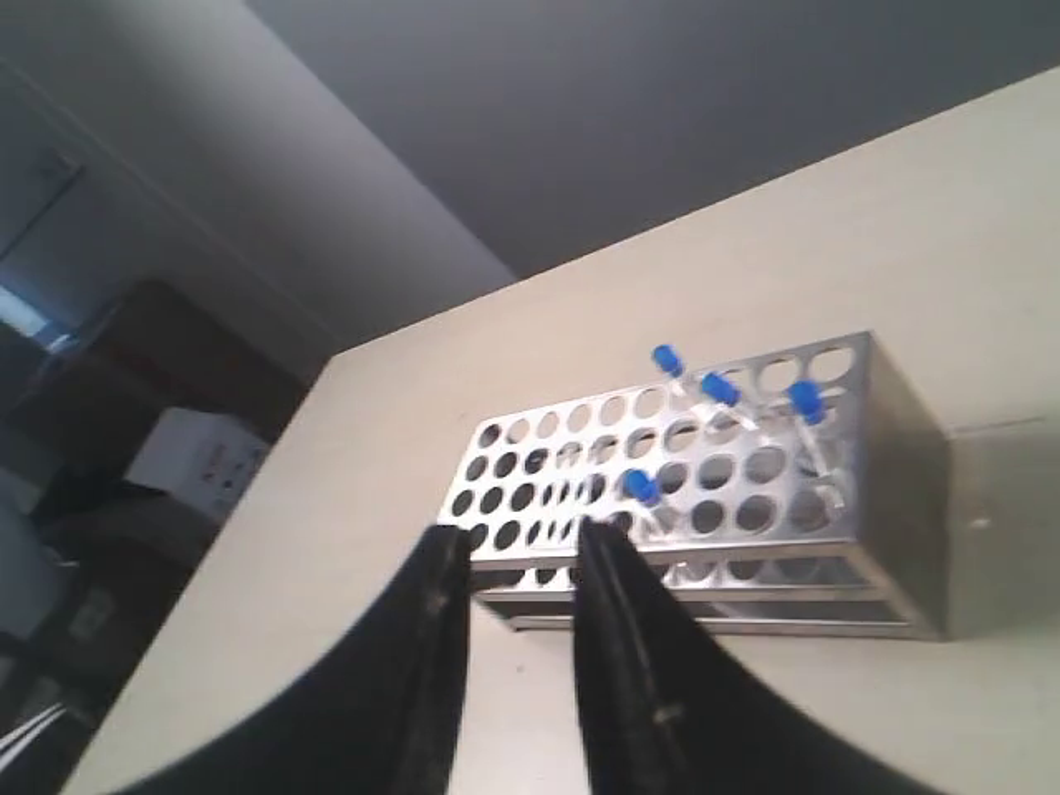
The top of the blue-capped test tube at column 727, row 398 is 121 mm above the table.
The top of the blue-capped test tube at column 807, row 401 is 120 mm above the table.
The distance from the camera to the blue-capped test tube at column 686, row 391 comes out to 414 mm.
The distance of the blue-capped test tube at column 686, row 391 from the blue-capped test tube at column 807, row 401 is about 94 mm.
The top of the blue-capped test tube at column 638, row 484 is 118 mm above the table.
